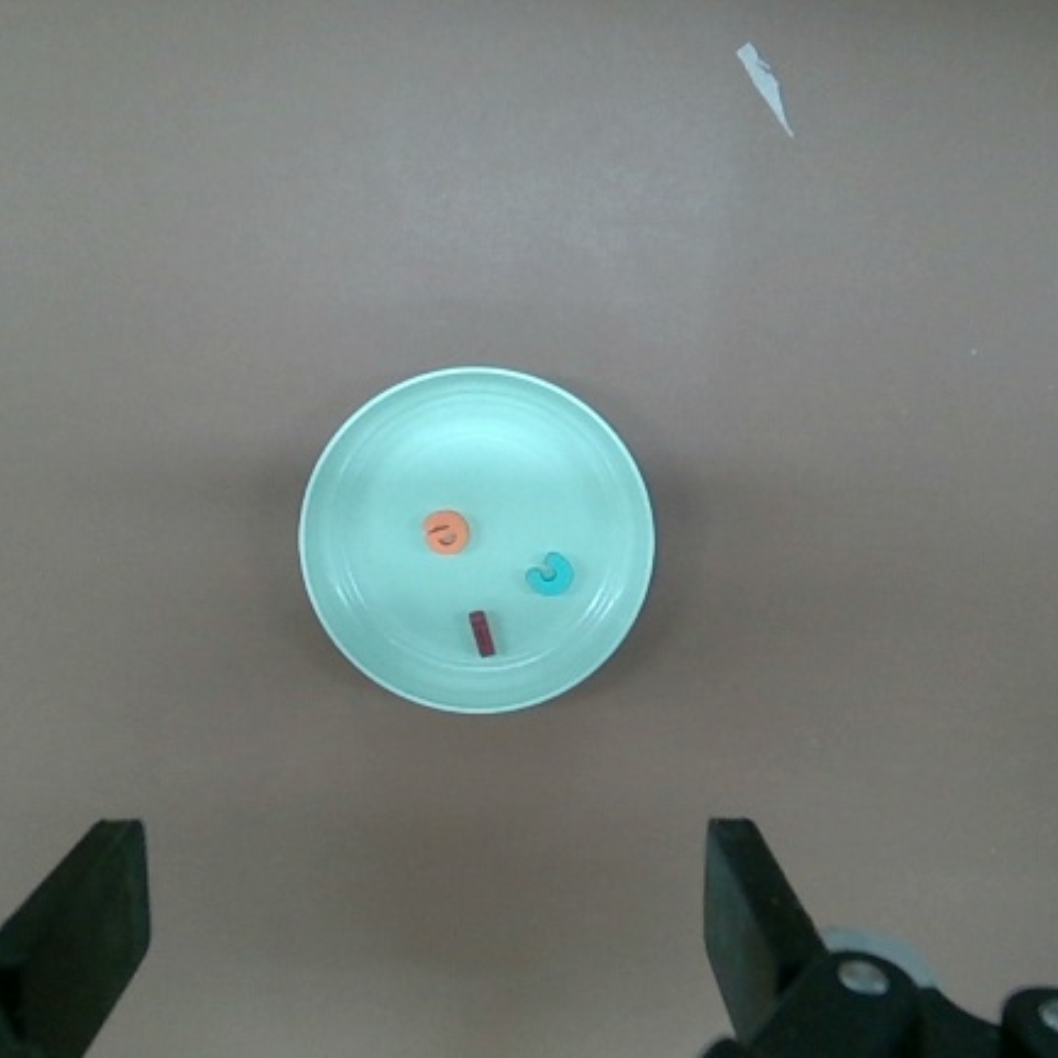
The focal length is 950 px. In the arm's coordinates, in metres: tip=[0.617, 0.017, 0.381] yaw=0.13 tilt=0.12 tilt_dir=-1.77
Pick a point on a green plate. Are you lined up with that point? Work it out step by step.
Green plate: pixel (384, 472)
Going straight down, the gripper lands at: (495, 459)
Gap right in the picture: about -0.063 m
Gap up in the picture: about -0.007 m
Picture right, in the arm's axes = (cos(yaw), sin(yaw)) = (cos(0.13), sin(0.13)) = (0.992, 0.130)
Picture up, in the arm's axes = (-sin(yaw), cos(yaw)) = (-0.130, 0.992)
Move = gap right * picture right + gap up * picture up = -0.063 * (0.992, 0.130) + (-0.007) * (-0.130, 0.992) = (-0.062, -0.015) m
Goal = tip + move = (0.617, 0.017) + (-0.062, -0.015) = (0.555, 0.002) m
Distance to move = sqrt((-0.062)^2 + (-0.015)^2) = 0.064 m
Lined up (within 0.02 m)? 0.064 >= 0.02, so no
